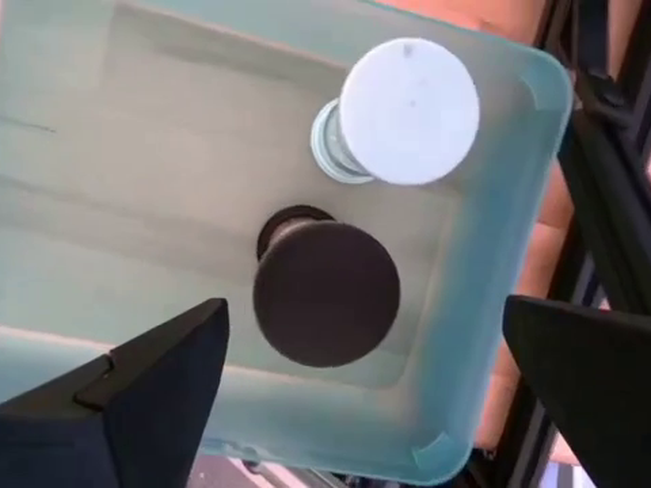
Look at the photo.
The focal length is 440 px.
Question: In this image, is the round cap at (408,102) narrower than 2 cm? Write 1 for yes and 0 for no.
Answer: 0

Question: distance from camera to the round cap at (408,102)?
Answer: 13.4 cm.

